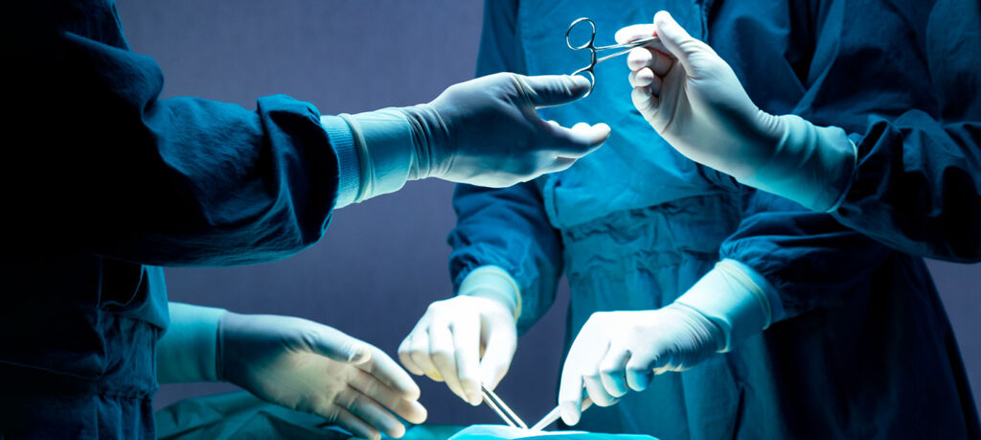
Query: Tell me how wide the surgical scissors near <600, 49> is. Reply in plain English.
Result: Side to side, the width of the surgical scissors near <600, 49> is about 7 cm.
